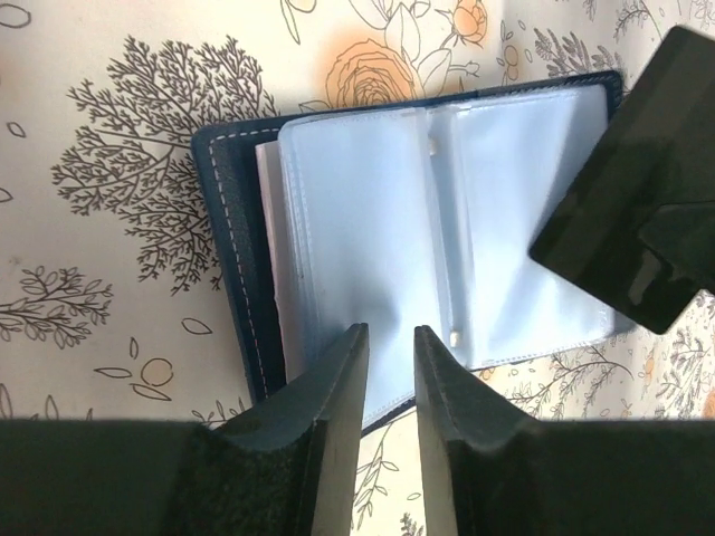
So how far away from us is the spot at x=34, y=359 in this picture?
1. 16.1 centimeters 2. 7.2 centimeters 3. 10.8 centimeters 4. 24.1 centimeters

3

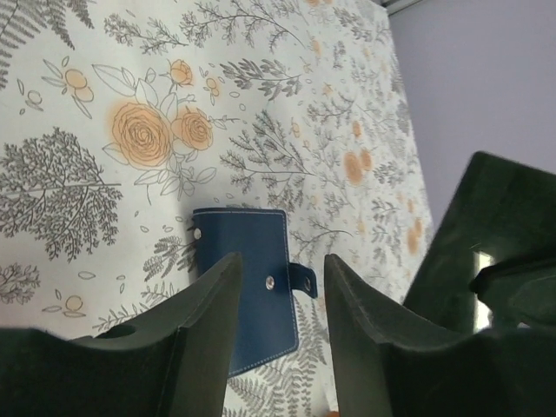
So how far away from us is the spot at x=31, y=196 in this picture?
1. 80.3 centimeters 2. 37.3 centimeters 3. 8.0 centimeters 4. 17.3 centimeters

4

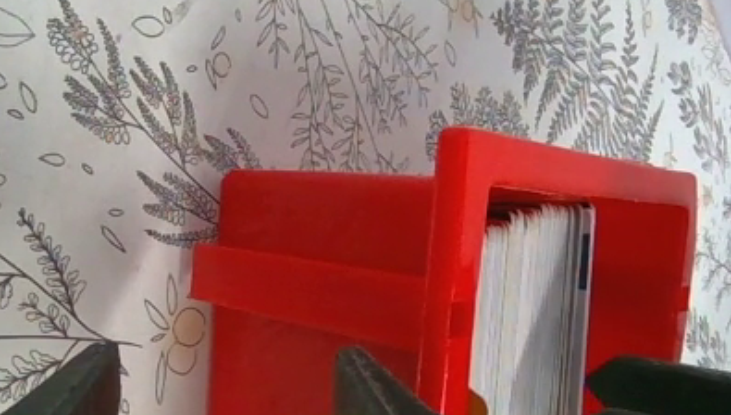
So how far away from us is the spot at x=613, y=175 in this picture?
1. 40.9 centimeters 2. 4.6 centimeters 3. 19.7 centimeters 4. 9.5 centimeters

3

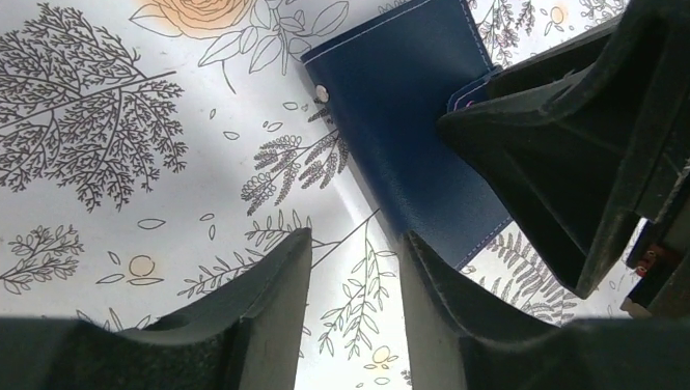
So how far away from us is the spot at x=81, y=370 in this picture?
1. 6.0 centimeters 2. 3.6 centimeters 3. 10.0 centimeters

2

